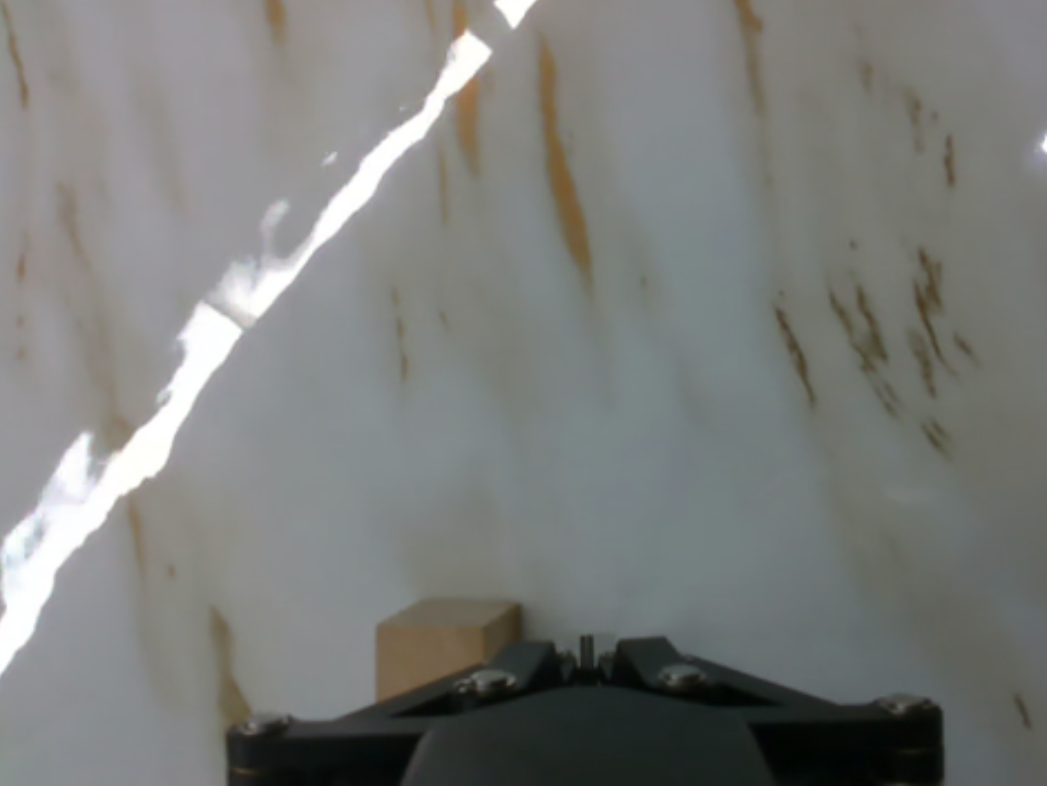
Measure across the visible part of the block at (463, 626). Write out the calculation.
Real span ≈ 4.1 cm
Edges: (375, 660), (519, 605)
Span in pixels = √((519 − 375)² + (660 − 605)²) = 154 px
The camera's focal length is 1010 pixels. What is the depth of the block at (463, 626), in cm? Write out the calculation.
Depth = focal length × real span ÷ span in pixels = 1010 × 4.1 ÷ 154 = 26.9 cm
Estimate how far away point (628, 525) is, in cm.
28.0
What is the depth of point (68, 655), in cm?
31.8
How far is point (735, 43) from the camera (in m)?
0.280
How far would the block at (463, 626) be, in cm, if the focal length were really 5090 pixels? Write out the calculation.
Depth = focal length × real span ÷ span in pixels = 5090 × 4.1 ÷ 154 = 135.5 cm
